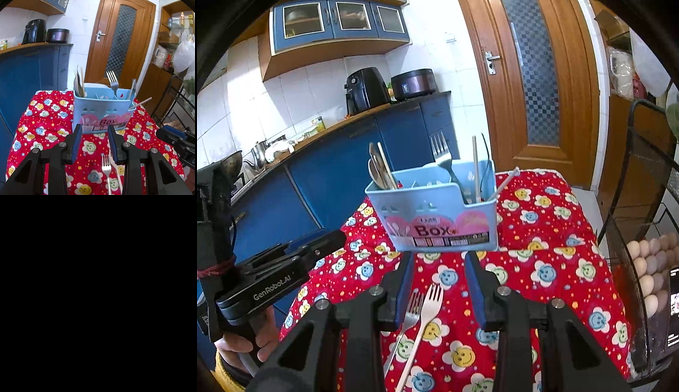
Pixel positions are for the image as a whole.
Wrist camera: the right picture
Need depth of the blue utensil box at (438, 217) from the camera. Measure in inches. 10.0 inches
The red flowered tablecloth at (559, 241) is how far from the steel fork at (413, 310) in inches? 10.4 inches
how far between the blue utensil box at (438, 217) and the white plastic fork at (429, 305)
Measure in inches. 4.9 inches
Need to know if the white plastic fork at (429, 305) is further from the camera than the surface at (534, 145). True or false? false
